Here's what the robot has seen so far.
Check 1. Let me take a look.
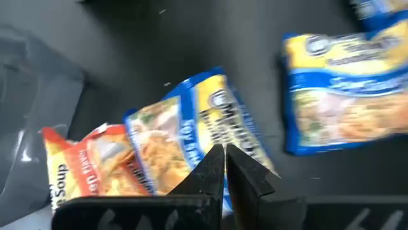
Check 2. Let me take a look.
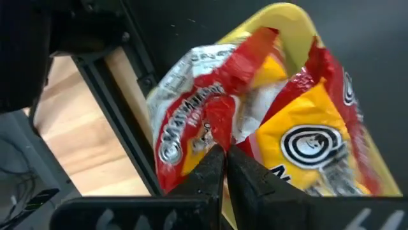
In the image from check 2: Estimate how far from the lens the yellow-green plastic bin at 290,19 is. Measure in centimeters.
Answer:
12.4cm
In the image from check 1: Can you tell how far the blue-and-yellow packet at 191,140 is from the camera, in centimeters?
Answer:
19.6cm
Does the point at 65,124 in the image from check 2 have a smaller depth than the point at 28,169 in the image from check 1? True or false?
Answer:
False
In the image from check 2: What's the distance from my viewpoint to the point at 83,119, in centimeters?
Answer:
23.4cm
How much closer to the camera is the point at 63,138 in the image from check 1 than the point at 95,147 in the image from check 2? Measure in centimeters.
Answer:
3.2cm
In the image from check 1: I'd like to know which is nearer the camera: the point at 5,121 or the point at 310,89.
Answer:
The point at 310,89
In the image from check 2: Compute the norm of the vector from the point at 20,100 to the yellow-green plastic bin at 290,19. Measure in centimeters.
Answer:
15.3cm
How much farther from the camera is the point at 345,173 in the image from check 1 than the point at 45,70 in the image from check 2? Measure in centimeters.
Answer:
8.7cm
